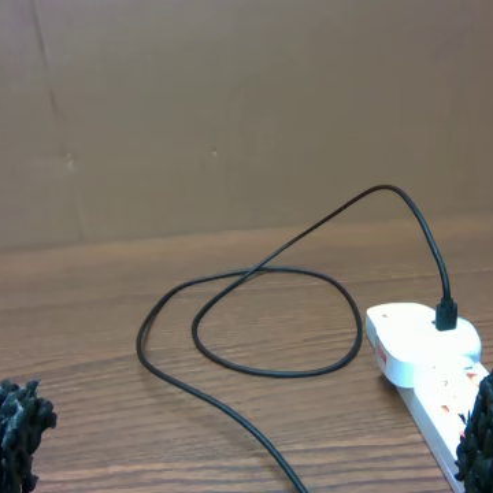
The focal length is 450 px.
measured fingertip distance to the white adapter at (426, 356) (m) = 0.241
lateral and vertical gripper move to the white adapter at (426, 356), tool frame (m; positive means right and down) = 0.115, 0.124
